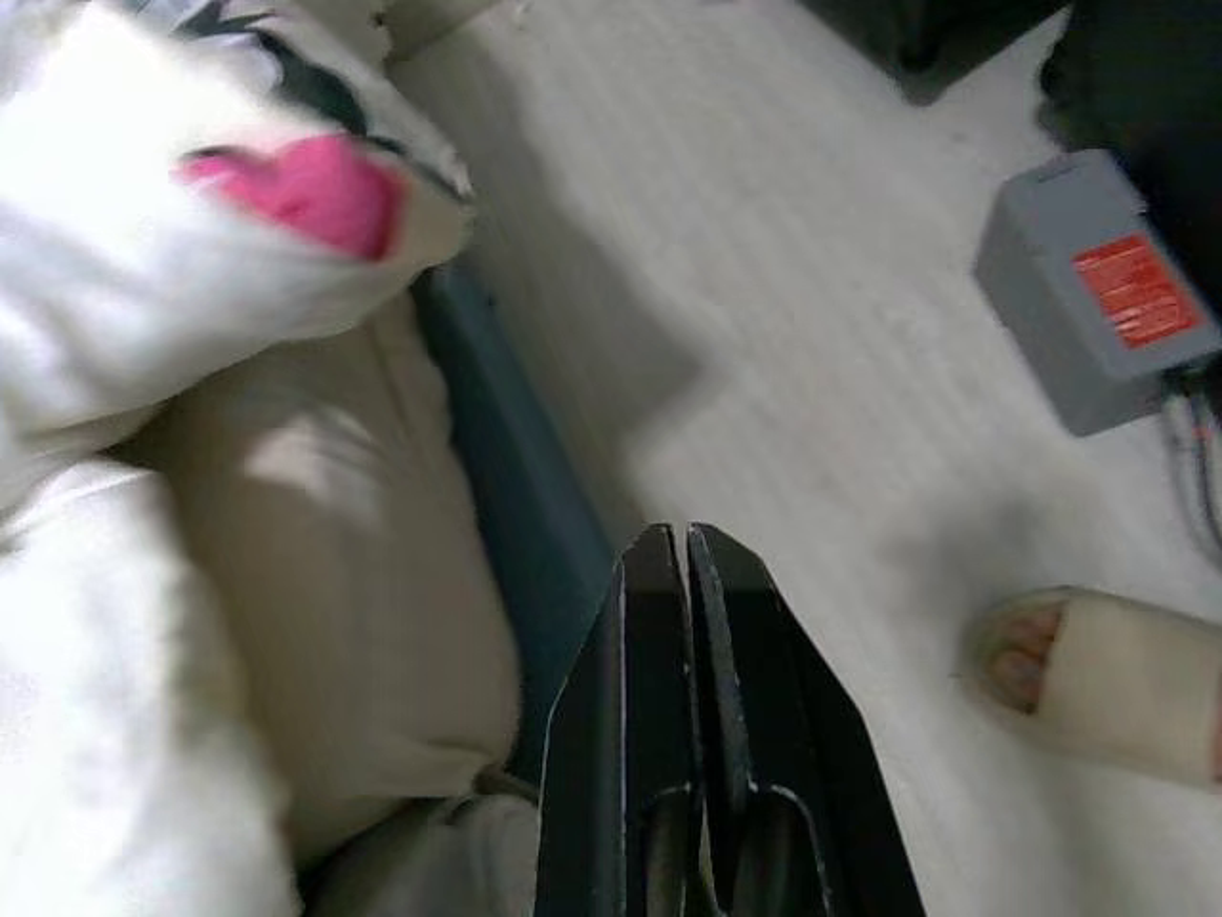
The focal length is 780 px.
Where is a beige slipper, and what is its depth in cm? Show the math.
Position in the image: (1098, 679)
Edge pixels: (1083, 757), (1125, 598)
Span in the image = √((1125 − 1083)² + (757 − 598)²) = 164 px
Real span ≈ 11.7 cm
Distance = focal length × real span ÷ span in the image = 780 × 11.7 ÷ 164 = 55.6 cm
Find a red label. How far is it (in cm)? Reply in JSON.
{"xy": [1104, 285], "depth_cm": 56.1}
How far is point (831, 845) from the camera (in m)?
0.062
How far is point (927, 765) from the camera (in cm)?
57.8
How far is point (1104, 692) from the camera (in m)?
0.541
